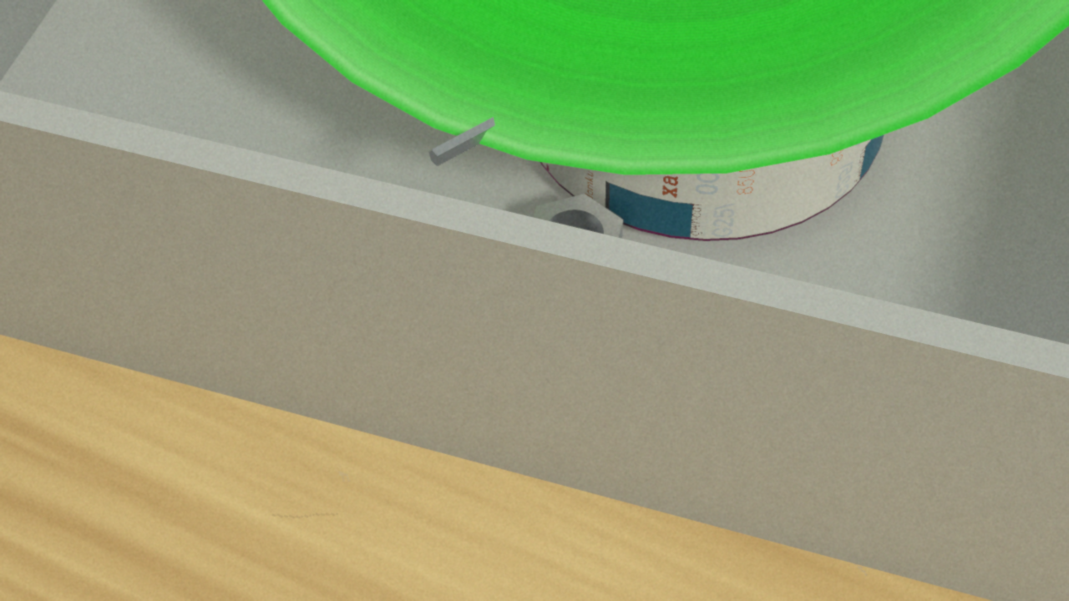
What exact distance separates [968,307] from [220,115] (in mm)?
178

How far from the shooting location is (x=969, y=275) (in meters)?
0.387

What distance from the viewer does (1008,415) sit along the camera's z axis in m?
0.296

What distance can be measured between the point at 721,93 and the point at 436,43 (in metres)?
0.060

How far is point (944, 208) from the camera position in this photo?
1.309 feet

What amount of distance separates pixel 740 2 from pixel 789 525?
0.364 ft

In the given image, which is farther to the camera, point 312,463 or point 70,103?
point 70,103

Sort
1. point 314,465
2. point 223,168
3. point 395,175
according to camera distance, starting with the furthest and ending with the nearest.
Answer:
point 395,175
point 314,465
point 223,168

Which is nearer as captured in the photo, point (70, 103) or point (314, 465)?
point (314, 465)

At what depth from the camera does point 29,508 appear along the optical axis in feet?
1.181

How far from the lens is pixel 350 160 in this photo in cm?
41.1

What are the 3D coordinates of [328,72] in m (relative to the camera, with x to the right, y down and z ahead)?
(-0.050, -0.055, 0.428)

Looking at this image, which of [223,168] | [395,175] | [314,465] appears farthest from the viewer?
[395,175]

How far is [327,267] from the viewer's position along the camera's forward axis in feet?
1.069

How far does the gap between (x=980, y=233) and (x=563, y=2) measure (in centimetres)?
10.6

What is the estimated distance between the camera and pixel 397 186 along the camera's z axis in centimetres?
31.1

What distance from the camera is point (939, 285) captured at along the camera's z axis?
38.6cm

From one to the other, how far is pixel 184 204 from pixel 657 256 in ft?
0.290

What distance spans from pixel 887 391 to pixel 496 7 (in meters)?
0.129

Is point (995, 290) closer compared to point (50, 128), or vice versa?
point (50, 128)

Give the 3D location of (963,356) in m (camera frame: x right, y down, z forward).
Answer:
(0.069, 0.009, 0.288)

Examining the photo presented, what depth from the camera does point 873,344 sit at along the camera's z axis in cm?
29.3

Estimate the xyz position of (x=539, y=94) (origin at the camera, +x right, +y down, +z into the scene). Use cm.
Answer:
(0.1, -4.2, 36.5)
